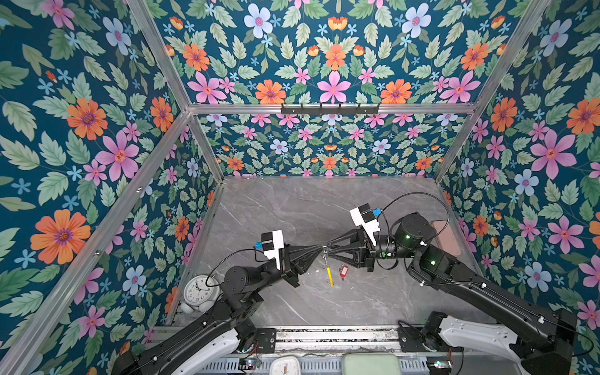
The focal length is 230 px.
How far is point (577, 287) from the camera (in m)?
0.616
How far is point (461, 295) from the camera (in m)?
0.478
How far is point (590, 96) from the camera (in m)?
0.574
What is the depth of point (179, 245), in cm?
93.8
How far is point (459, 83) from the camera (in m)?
0.891
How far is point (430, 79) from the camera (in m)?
0.875
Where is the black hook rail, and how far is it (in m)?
(320, 110), 0.934 m
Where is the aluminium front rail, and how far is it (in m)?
(353, 339), 0.768 m
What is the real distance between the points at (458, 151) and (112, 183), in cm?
134.3
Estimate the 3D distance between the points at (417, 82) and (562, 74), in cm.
39.8
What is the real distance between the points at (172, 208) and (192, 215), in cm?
13.7
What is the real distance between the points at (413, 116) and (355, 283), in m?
0.749
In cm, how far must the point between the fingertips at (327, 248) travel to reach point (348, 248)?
5.5
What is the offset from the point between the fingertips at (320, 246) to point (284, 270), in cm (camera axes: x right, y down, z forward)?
-8.1, 4.5, -4.0
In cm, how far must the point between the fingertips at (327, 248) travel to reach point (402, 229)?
17.6
